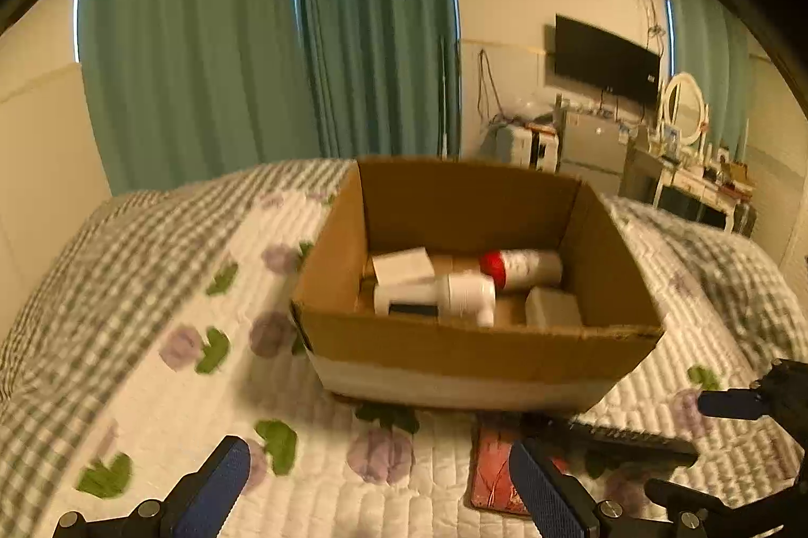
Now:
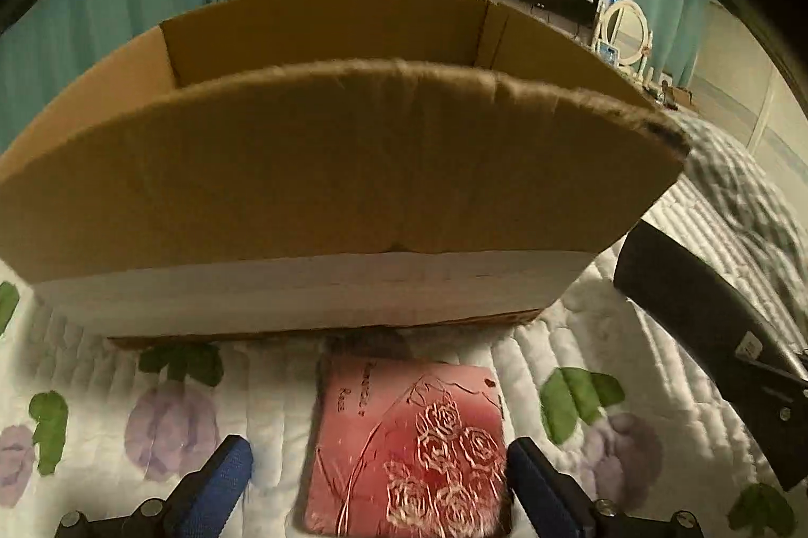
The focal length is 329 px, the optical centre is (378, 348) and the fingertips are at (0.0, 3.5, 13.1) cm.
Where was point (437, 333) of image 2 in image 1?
[534, 417]
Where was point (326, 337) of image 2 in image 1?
[475, 413]
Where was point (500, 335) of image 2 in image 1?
[567, 419]
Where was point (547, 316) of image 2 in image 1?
[596, 409]
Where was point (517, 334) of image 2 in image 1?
[577, 419]
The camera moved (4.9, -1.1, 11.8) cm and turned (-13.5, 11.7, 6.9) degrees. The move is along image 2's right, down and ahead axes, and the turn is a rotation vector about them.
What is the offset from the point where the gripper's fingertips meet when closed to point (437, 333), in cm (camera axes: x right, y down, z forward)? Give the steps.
Match in image 1: (534, 417)
Lens distortion: too large to triangulate
Estimated depth ≈ 14.2 cm
Right of the camera = (x - centre x) × depth / focal length = (437 - 378) × 14.2 / 329 = 2.5 cm
Down from the camera = (y - centre y) × depth / focal length = (333 - 348) × 14.2 / 329 = -0.6 cm
Offset = (right, down, depth) - fingertips = (2.5, -0.6, 14.2) - (0.0, 3.5, 13.1) = (2.5, -4.1, 1.1) cm
Between the fingers? no
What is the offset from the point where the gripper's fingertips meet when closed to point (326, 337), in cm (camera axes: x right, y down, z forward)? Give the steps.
Match in image 1: (475, 413)
Lens distortion: too large to triangulate
Estimated depth ≈ 13.8 cm
Right of the camera = (x - centre x) × depth / focal length = (326 - 378) × 13.8 / 329 = -2.2 cm
Down from the camera = (y - centre y) × depth / focal length = (337 - 348) × 13.8 / 329 = -0.5 cm
Offset = (right, down, depth) - fingertips = (-2.2, -0.5, 13.8) - (0.0, 3.5, 13.1) = (-2.2, -4.0, 0.7) cm
Between the fingers? no
